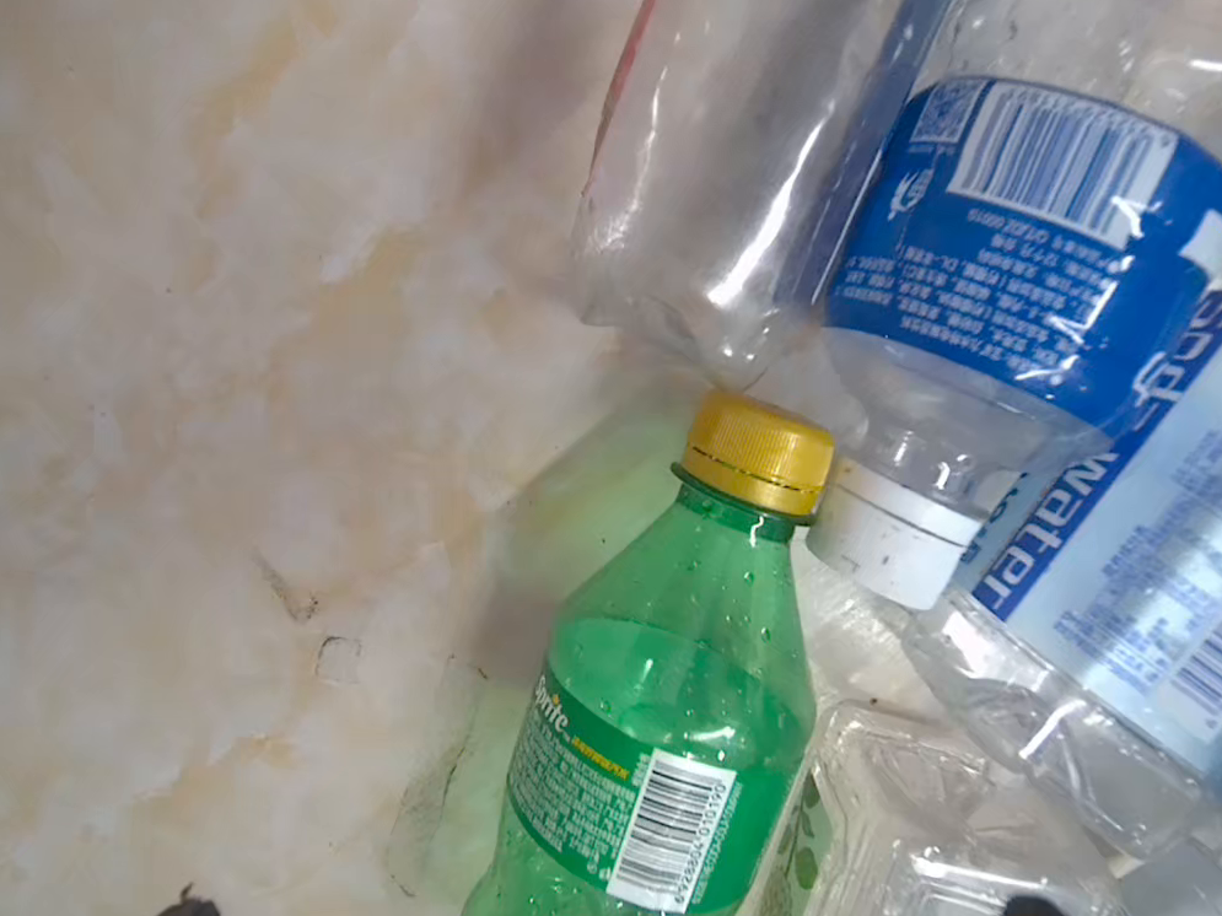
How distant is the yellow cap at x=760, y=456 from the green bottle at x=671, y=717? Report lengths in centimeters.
About 5.1 cm
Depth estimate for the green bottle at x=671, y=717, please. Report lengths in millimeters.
About 161 mm
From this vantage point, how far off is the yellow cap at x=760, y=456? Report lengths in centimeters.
About 16.4 cm
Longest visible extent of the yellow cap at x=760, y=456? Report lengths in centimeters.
About 2.9 cm
